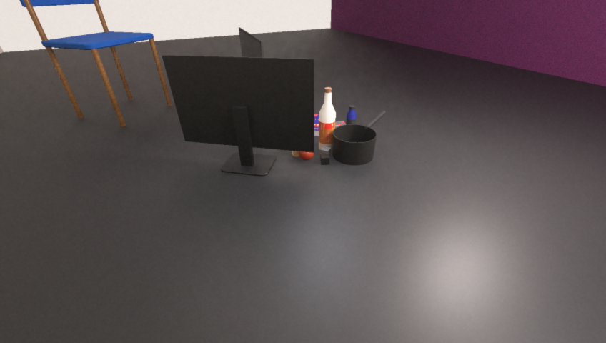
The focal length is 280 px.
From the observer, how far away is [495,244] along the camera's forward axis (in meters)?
0.875

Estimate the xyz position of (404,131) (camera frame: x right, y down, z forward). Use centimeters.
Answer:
(56.3, -21.9, 156.8)

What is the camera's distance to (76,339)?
661 mm

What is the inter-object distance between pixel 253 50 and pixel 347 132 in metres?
0.608

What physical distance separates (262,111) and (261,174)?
0.873 feet

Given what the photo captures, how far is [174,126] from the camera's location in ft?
5.569

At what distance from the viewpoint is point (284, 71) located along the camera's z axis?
103.7 centimetres

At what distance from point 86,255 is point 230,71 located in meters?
0.777

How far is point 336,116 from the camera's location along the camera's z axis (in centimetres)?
178.0

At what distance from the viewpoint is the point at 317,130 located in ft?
5.011

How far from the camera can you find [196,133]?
1273 millimetres

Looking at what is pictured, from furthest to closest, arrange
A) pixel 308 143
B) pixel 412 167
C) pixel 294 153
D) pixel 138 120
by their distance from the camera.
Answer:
pixel 138 120
pixel 294 153
pixel 412 167
pixel 308 143

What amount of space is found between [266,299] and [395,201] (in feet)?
1.946

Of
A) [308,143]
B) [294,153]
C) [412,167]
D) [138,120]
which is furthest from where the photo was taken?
[138,120]

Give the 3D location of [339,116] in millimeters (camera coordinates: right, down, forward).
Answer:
(226, -347, 1779)

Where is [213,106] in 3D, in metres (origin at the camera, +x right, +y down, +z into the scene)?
(-0.373, -0.269, 1.180)

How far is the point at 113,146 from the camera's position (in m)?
1.484

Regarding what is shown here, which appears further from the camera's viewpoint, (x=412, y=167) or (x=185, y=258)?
(x=412, y=167)

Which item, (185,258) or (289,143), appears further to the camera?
(289,143)

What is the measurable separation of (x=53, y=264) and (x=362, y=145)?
1.141 m

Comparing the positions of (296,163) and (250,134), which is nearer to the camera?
(250,134)

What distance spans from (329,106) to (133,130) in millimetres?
1171

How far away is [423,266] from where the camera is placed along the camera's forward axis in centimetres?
81.2
